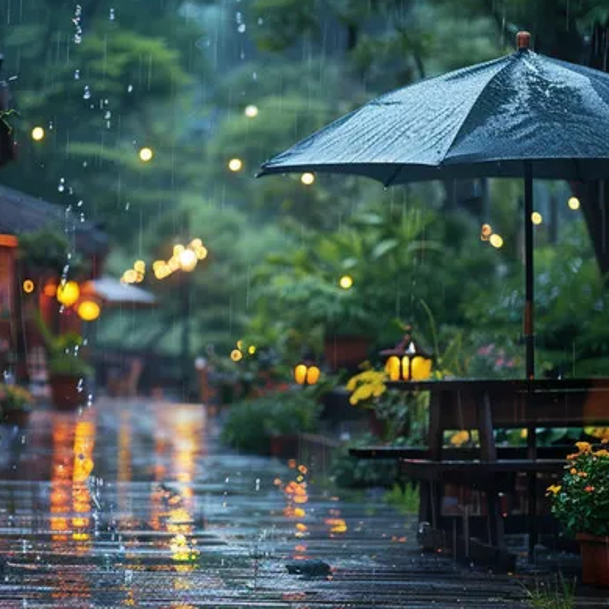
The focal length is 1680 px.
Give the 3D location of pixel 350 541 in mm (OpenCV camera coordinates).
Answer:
(331, 1699, 12060)

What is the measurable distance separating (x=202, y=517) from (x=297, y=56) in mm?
42481

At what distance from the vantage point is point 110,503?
14.5 meters

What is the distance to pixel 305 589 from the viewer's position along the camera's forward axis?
9.30 m

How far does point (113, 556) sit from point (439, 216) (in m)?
19.3

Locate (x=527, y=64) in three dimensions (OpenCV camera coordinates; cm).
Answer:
(147, -158, 1113)

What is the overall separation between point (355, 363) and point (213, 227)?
28.1 meters

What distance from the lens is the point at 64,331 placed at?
4328cm

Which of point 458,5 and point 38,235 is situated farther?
point 38,235

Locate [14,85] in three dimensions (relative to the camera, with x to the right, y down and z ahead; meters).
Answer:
(-6.76, -5.12, 39.10)

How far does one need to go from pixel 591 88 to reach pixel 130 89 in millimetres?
32181

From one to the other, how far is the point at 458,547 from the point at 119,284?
3873 centimetres

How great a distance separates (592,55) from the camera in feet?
61.2

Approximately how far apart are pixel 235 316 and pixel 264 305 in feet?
72.5

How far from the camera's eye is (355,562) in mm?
10669

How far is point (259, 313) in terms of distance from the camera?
33270 mm

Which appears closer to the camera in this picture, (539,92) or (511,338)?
(539,92)

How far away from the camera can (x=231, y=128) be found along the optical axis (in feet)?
157

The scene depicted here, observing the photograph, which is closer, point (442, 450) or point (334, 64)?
point (442, 450)

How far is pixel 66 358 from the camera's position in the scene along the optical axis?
34.6 m

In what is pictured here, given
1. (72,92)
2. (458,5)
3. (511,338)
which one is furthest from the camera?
(72,92)

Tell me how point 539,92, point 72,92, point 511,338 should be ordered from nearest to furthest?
point 539,92 < point 511,338 < point 72,92

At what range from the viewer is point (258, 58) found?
62.4 meters
